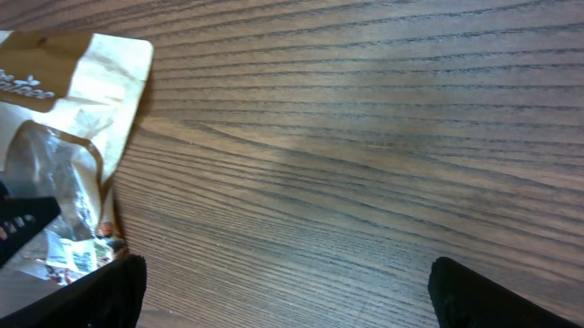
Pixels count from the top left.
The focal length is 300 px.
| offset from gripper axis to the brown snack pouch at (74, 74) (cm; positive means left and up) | 16.0, 4.1 |
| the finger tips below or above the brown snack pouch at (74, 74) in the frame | below |
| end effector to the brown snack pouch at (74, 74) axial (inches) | 6.0 |
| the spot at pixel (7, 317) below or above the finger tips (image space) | below |
